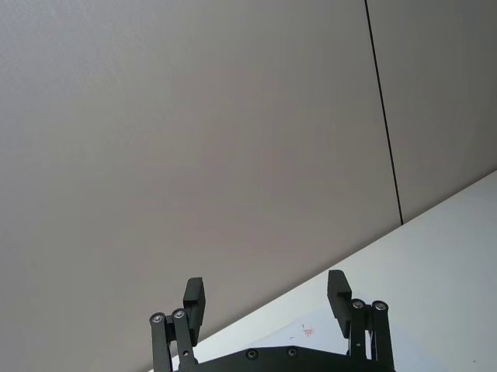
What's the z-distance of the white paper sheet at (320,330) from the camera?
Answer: 0.355 metres
